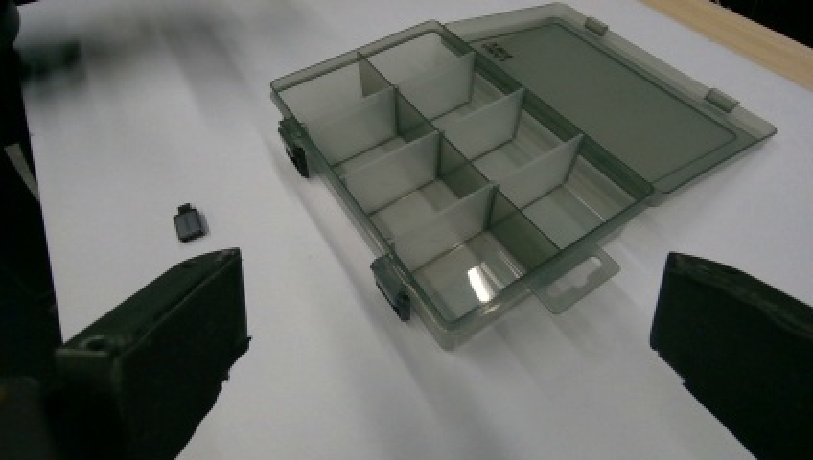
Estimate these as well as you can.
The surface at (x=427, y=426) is 0.0 cm above the table.
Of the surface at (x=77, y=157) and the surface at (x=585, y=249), the surface at (x=77, y=157) is lower.
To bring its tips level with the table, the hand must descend 10.9 cm.
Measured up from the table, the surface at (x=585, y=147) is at 3.6 cm.
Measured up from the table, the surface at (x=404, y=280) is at 3.6 cm.
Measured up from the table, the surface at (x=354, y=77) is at 2.4 cm.
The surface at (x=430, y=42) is 2.8 cm above the table.
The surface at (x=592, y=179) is 2.0 cm above the table.
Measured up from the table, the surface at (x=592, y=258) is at 3.4 cm.
